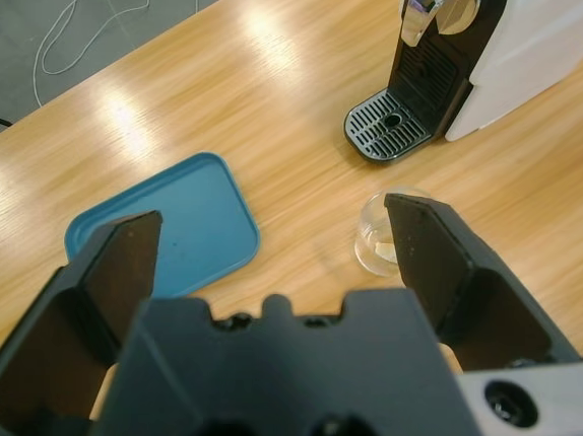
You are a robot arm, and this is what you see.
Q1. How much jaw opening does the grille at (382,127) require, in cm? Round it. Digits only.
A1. 8

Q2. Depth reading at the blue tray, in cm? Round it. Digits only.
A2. 38

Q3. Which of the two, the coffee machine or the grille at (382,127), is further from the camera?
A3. grille

